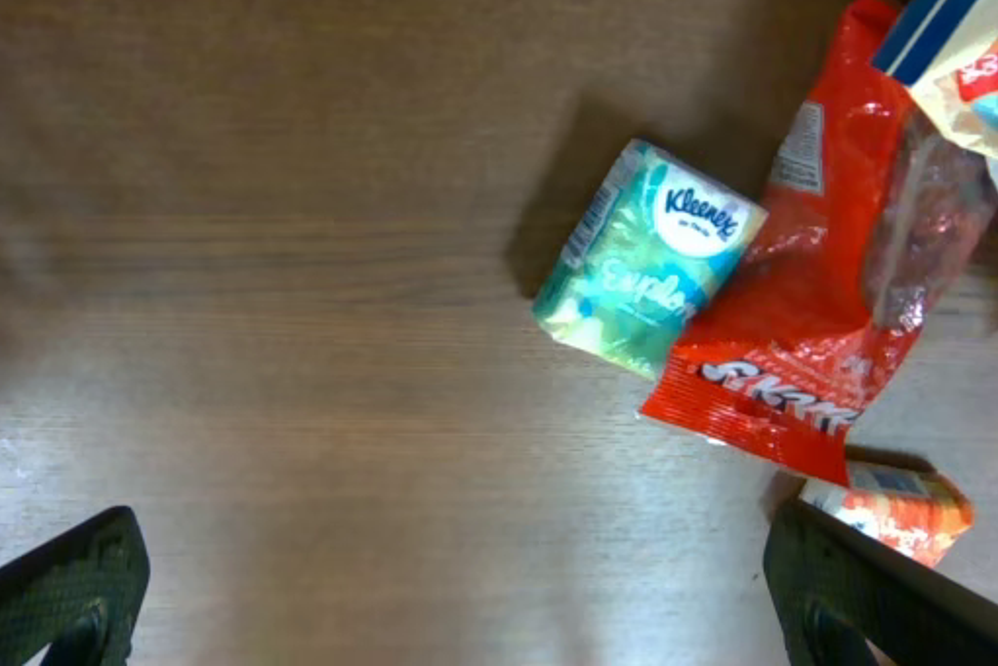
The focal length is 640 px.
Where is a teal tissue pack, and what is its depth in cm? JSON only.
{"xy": [665, 233], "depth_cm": 21.4}
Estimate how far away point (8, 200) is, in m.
0.216
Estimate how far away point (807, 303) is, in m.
0.217
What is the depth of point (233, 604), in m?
0.319
